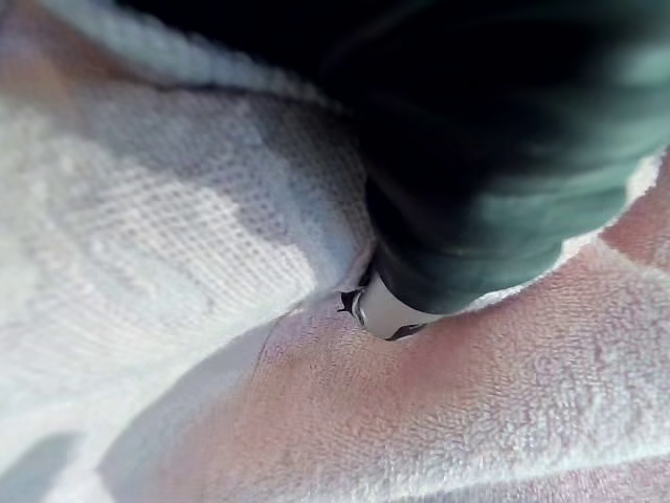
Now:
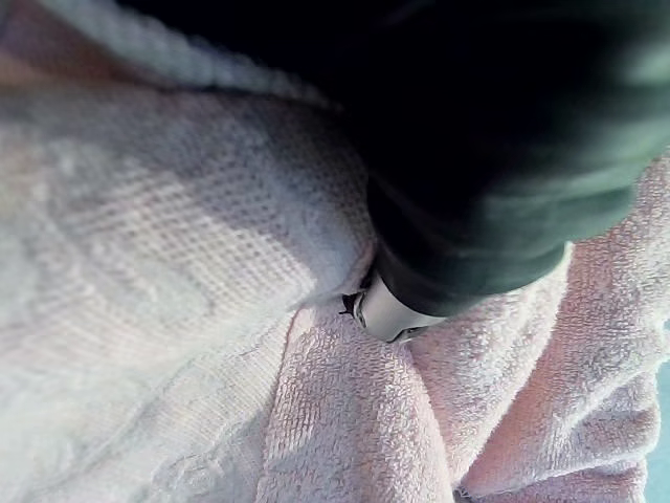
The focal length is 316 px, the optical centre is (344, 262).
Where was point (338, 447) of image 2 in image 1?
out of view
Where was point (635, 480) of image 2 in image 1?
out of view
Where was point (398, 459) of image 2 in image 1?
out of view
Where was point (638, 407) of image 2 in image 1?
out of view
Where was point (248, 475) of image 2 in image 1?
out of view
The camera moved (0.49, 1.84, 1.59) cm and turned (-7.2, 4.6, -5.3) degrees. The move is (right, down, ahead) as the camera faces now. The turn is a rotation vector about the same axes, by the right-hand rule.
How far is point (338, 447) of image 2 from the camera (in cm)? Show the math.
In image 1: out of view, so can't triangulate
Depth by eye ≈ 10.2 cm
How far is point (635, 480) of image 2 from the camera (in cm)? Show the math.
In image 1: out of view, so can't triangulate
Depth by eye ≈ 11.8 cm
